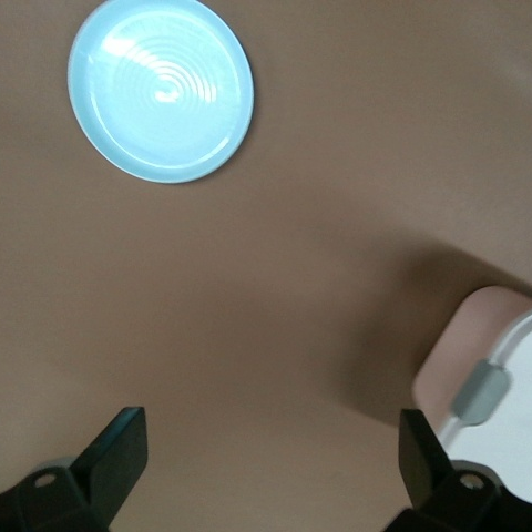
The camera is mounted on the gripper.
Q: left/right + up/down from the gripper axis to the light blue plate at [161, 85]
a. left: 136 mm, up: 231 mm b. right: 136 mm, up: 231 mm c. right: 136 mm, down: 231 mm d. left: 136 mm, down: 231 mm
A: a. left: 136 mm, up: 231 mm
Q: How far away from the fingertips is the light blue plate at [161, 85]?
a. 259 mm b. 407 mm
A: b. 407 mm
